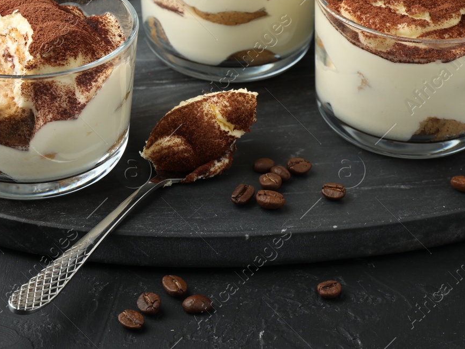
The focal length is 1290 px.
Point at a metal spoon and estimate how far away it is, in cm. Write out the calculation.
Position in the image: (76, 255)
Endpoints: (12, 311), (163, 176)
Apparent size = √((163 − 12)² + (311 − 176)²) = 203 px
Physical size ≈ 7.6 cm
Depth = focal length × physical size ÷ apparent size = 1290 × 7.6 ÷ 203 = 48.3 cm
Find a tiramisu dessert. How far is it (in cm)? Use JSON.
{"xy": [22, 100], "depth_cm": 48.6}
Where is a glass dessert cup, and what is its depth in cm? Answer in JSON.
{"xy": [18, 96], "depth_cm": 48.6}
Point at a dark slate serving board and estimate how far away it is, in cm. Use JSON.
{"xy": [311, 224], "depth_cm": 51.0}
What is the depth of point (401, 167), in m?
0.55
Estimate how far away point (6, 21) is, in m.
0.51
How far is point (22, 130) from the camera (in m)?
0.49
